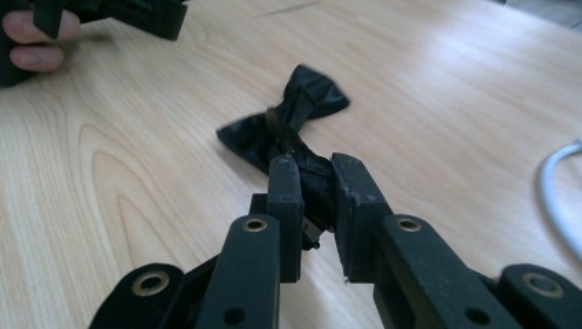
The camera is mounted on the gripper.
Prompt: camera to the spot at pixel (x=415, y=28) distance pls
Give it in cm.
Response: 30.8 centimeters.

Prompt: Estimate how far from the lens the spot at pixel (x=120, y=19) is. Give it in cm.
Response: 16.2 centimeters.

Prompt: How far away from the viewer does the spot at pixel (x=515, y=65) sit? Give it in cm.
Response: 26.9 centimeters.

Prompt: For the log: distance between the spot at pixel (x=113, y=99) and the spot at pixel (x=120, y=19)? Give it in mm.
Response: 63 millimeters.

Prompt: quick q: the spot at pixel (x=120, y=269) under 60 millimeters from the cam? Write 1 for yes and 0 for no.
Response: 0

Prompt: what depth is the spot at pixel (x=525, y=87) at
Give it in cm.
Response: 24.6 centimeters.

